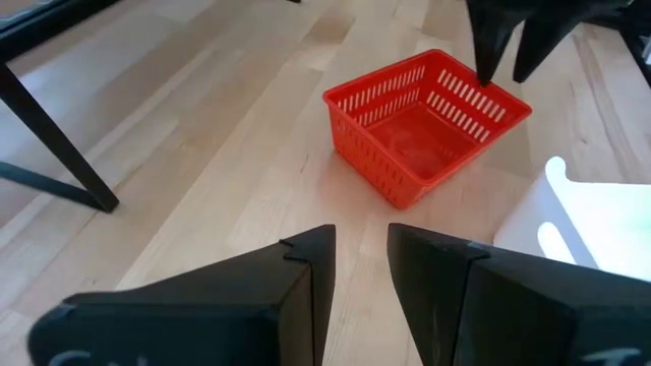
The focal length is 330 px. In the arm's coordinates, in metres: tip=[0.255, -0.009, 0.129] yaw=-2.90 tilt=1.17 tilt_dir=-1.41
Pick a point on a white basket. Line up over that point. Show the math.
White basket: at (577, 223)
Going straight down, the gripper lands: below the picture
Offset right in the picture ≈ 0.141 m
Offset up in the picture ≈ 0.057 m
Picture right, in the arm's axes = (cos(yaw), sin(yaw)) = (cos(-2.90), sin(-2.90)) = (-0.971, -0.239)
Picture up, in the arm's axes = (-sin(yaw), cos(yaw)) = (0.239, -0.971)
Move = offset right × picture right + offset up × picture up = 0.141 × (-0.971, -0.239) + 0.057 × (0.239, -0.971) = (-0.123, -0.089) m
New position = tip + move = (0.255, -0.009) + (-0.123, -0.089) = (0.132, -0.098) m
Length of the move = √((-0.123)² + (-0.089)²) = 0.152 m
Lined up before moving (within 0.02 m)? 0.152 ≥ 0.02, so no
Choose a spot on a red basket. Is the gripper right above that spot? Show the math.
Red basket: at (417, 118)
Going straight down, the gripper lands: below the picture
Offset right in the picture ≈ 0.102 m
Offset up in the picture ≈ 0.243 m
Picture right, in the arm's axes = (cos(yaw), sin(yaw)) = (cos(-2.90), sin(-2.90)) = (-0.971, -0.239)
Picture up, in the arm's axes = (-sin(yaw), cos(yaw)) = (0.239, -0.971)
Move = offset right × picture right + offset up × picture up = 0.102 × (-0.971, -0.239) + 0.243 × (0.239, -0.971) = (-0.041, -0.260) m
New position = tip + move = (0.255, -0.009) + (-0.041, -0.260) = (0.214, -0.269) m
Length of the move = √((-0.041)² + (-0.260)²) = 0.263 m
Lined up (within 0.02 m)? 0.263 ≥ 0.02, so no
